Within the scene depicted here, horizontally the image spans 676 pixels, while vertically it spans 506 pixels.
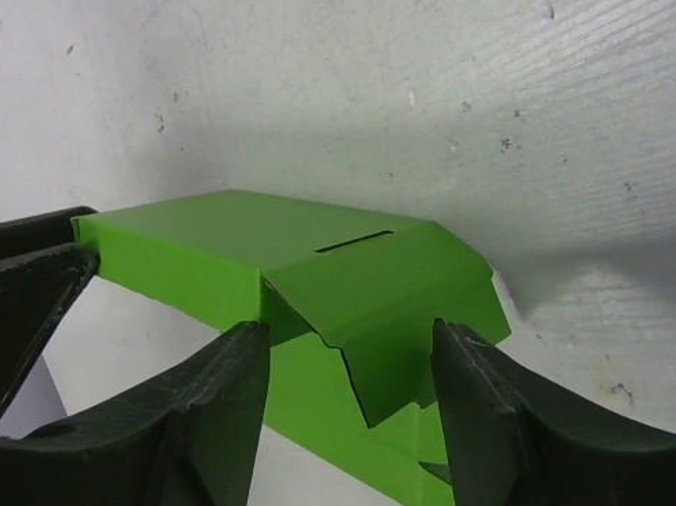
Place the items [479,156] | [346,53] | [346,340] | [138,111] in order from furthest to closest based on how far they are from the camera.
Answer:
[138,111] → [346,53] → [479,156] → [346,340]

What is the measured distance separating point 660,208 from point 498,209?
49 mm

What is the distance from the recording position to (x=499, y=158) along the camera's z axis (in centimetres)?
17.1

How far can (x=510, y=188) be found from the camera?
0.563ft

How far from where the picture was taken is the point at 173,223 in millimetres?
205

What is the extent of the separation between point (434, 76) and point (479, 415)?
122mm

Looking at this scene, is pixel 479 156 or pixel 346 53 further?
pixel 346 53

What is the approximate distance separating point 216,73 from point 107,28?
10.8 centimetres

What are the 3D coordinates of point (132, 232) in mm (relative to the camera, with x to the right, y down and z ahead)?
(-74, -7, 196)

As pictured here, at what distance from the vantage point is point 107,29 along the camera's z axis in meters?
0.32

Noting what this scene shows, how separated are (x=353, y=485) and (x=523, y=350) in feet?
0.48

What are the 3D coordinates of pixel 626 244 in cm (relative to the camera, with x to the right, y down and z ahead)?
(8.2, -0.3, 15.2)

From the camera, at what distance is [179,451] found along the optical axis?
0.248 feet

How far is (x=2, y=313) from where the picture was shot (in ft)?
0.70

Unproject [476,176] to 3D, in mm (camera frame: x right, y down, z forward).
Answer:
(46, -25, 179)

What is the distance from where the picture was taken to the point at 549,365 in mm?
182

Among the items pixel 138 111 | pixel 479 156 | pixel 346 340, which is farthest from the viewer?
pixel 138 111

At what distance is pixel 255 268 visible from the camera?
149 millimetres

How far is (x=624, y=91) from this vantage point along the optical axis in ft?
0.46

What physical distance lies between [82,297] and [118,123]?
22.0 centimetres

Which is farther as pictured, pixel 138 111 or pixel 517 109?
pixel 138 111

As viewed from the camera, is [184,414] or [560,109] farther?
[560,109]

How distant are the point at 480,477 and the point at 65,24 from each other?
1.250 ft
